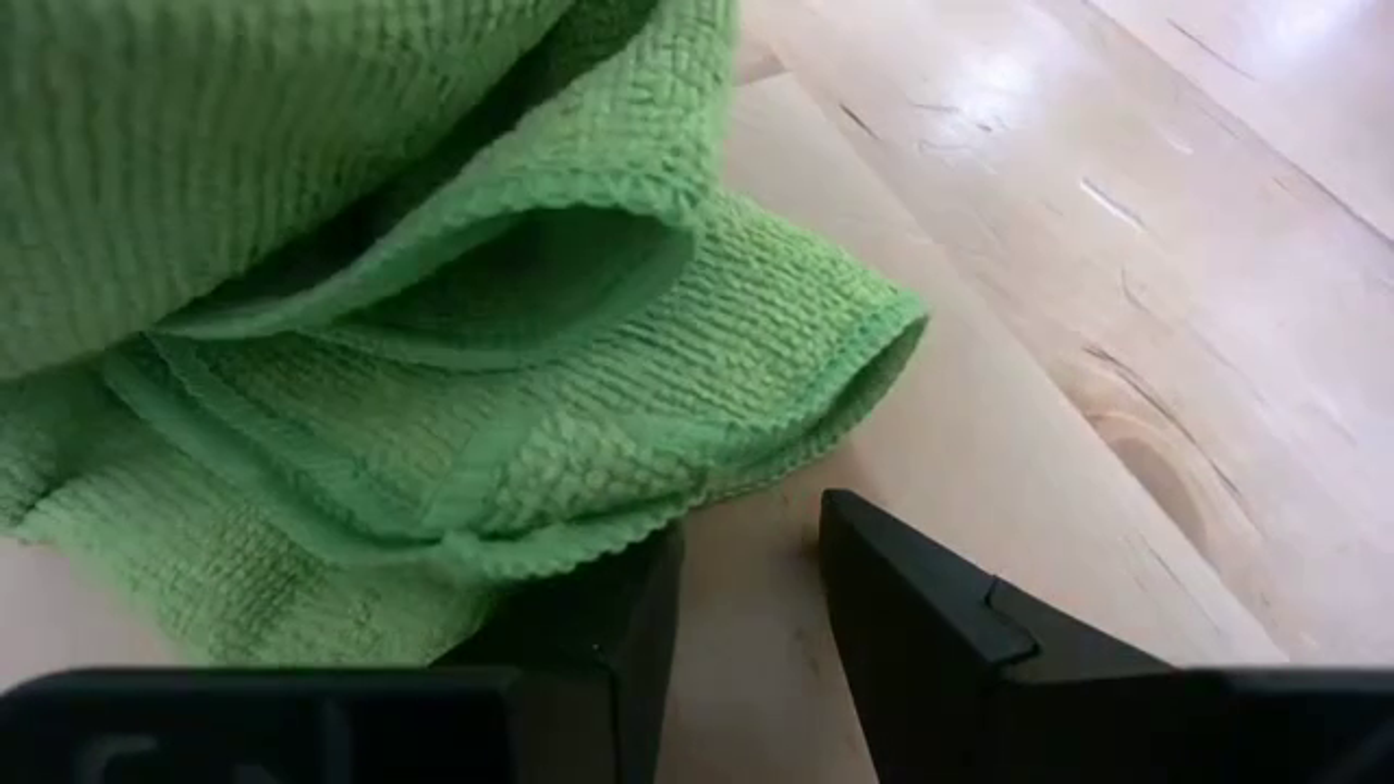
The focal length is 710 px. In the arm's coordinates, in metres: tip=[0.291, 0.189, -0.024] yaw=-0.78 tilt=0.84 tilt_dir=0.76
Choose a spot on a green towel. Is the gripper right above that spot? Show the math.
Green towel: pixel (419, 338)
Going straight down, the gripper lands at: (763, 518)
Offset right in the image ≈ -0.052 m
Offset up in the image ≈ 0.021 m
Image right, in the arm's axes = (cos(yaw), sin(yaw)) = (cos(-0.78), sin(-0.78)) = (0.711, -0.703)
Image up, in the arm's axes = (-sin(yaw), cos(yaw)) = (0.703, 0.711)
Move = offset right * image right + offset up * image up = -0.052 * (0.711, -0.703) + 0.021 * (0.703, 0.711) = (-0.022, 0.051) m
Goal = tip + move = (0.291, 0.189) + (-0.022, 0.051) = (0.269, 0.240) m
Length of the move = sqrt((-0.022)^2 + 0.051^2) = 0.056 m
Lined up (within 0.02 m)? 0.056 >= 0.02, so no
